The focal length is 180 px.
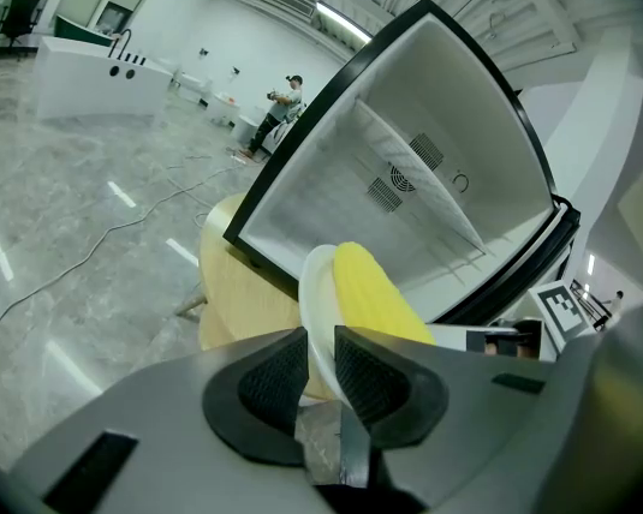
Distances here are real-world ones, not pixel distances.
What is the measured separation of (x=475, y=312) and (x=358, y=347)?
1.046 feet

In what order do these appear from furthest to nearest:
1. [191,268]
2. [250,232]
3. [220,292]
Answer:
[191,268], [250,232], [220,292]

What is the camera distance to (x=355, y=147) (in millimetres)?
354

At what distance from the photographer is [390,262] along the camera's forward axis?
49.1 centimetres

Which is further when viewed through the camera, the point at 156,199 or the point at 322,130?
the point at 156,199

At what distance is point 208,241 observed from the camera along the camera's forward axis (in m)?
0.27

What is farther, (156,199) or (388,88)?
(156,199)

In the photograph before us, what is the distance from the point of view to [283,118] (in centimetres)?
243.1

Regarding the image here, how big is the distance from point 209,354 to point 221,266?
225 mm

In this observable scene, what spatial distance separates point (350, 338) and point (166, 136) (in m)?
2.57

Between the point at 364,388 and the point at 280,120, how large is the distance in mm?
3340

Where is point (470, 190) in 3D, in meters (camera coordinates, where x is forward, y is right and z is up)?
(0.369, 0.382, 0.163)

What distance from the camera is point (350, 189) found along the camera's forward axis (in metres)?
0.41

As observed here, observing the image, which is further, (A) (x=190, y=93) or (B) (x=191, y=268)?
(A) (x=190, y=93)

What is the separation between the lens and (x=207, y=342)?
0.53 m

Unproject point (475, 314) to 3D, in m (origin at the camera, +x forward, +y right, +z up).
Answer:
(0.268, 0.276, -0.108)

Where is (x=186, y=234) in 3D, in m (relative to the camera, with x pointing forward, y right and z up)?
(1.014, -0.876, 0.131)

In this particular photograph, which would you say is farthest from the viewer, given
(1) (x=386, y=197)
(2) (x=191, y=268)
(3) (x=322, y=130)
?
(2) (x=191, y=268)

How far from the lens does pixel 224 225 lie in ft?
1.05

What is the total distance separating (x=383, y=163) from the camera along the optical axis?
14.41 inches

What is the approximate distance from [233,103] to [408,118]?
12.606ft

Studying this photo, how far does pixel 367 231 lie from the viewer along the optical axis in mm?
455

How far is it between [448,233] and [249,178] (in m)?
2.33
